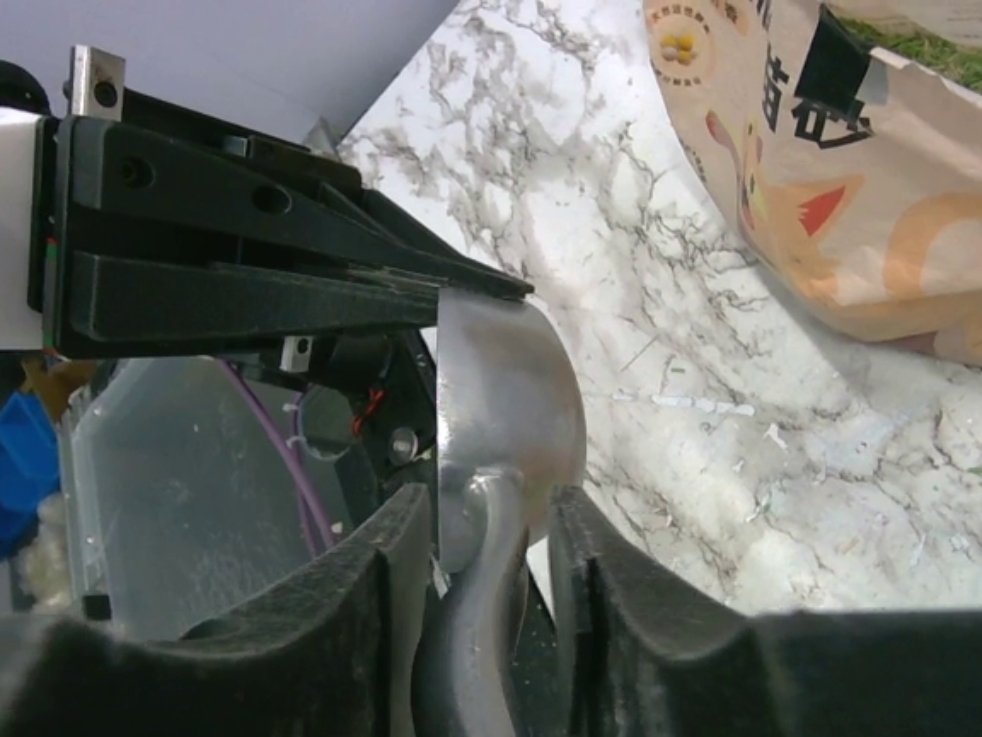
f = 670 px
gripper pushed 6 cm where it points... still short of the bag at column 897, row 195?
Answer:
yes
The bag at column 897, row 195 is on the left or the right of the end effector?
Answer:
right
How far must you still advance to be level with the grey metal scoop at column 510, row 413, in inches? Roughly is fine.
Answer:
about 1 in
